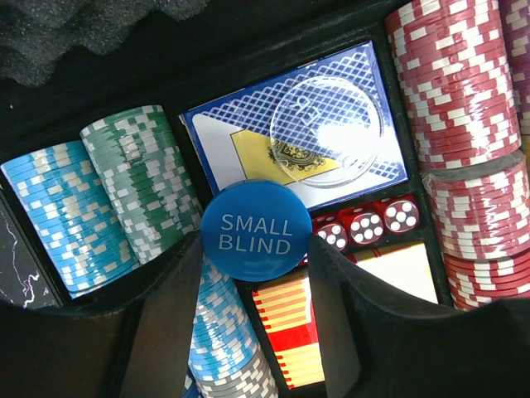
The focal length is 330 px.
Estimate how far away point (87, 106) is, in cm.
14.1
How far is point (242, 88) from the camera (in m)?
0.147
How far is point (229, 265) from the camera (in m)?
0.147
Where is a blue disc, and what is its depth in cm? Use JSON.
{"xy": [257, 227], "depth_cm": 14.2}
